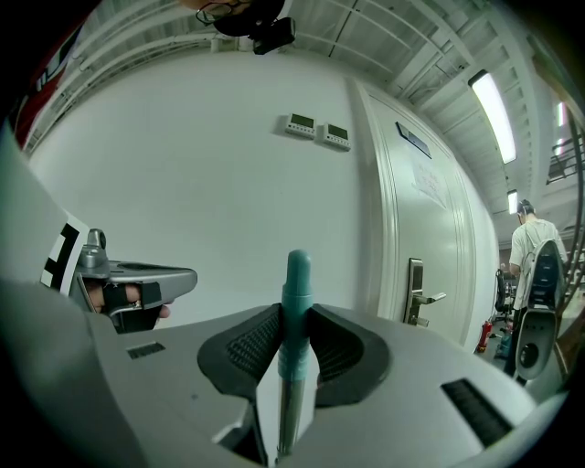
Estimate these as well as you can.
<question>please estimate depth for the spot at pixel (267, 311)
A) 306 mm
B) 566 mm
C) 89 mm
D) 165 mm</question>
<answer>C)</answer>
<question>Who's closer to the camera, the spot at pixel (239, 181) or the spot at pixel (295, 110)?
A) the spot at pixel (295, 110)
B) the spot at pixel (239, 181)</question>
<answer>B)</answer>
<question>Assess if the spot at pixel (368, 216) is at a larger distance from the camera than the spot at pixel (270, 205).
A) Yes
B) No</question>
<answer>A)</answer>
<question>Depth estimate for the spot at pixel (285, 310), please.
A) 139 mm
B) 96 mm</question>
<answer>B)</answer>
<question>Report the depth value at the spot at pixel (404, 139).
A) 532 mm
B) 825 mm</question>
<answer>A)</answer>
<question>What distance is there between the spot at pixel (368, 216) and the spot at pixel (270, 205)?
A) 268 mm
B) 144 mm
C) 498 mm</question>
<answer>A)</answer>
